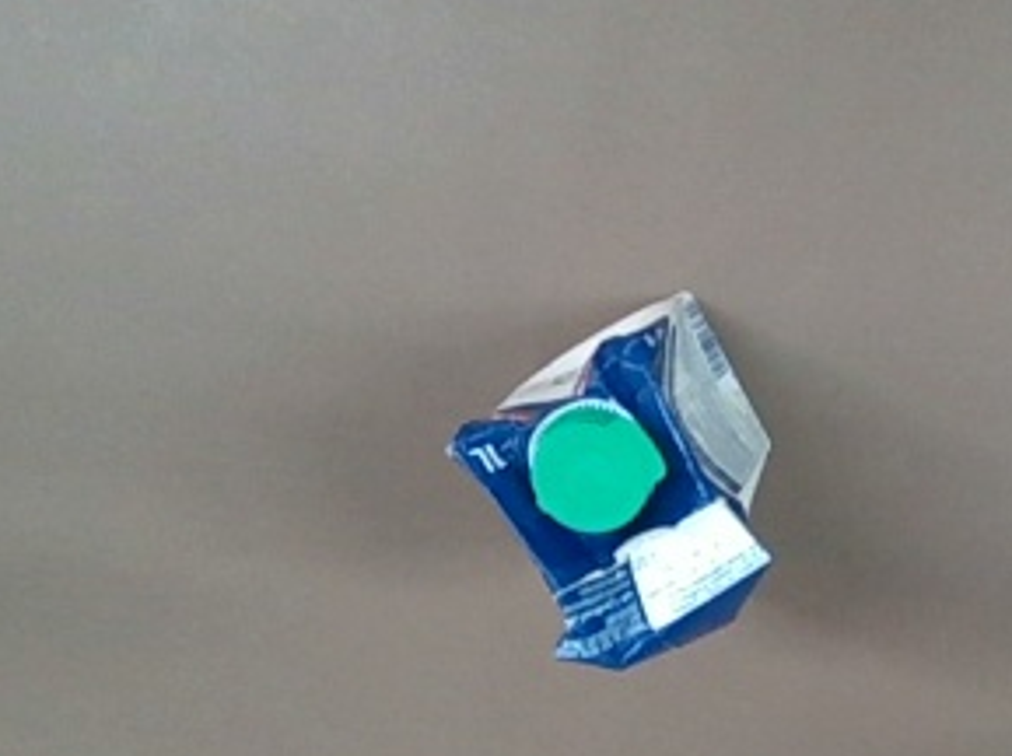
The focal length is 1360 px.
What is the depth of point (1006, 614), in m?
0.549
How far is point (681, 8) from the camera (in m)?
0.514
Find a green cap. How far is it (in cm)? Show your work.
Location: (593, 456)
Edges: (535, 429), (646, 503)
Apparent size = √((646 - 535)² + (503 - 429)²) = 133 px
Physical size ≈ 3.4 cm
Distance = focal length × physical size / apparent size = 1360 × 3.4 / 133 = 34.8 cm
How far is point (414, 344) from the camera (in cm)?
53.9
